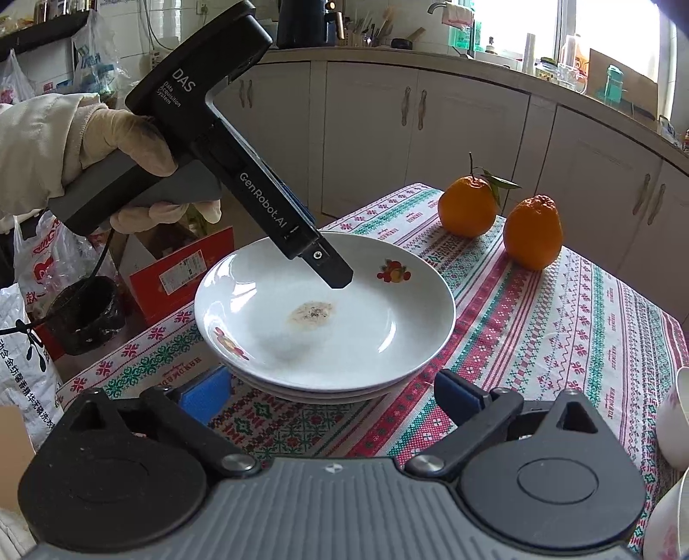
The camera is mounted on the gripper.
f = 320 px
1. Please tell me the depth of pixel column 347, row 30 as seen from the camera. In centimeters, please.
About 111.8 cm.
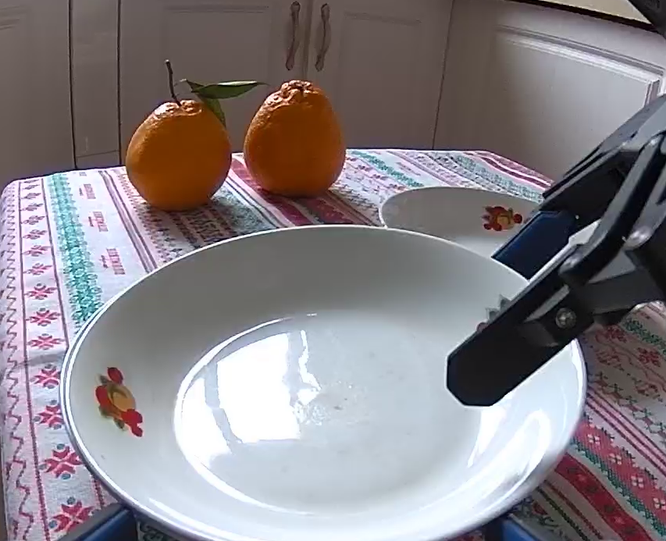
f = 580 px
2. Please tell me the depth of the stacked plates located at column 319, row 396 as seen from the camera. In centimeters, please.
About 20.6 cm.
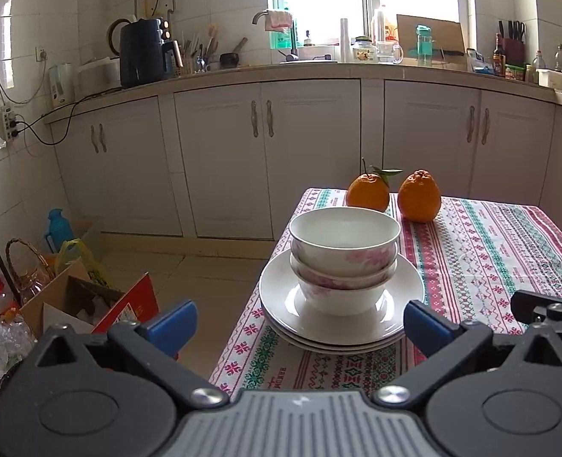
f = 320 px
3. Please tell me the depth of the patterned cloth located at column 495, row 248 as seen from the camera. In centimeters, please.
About 44.5 cm.
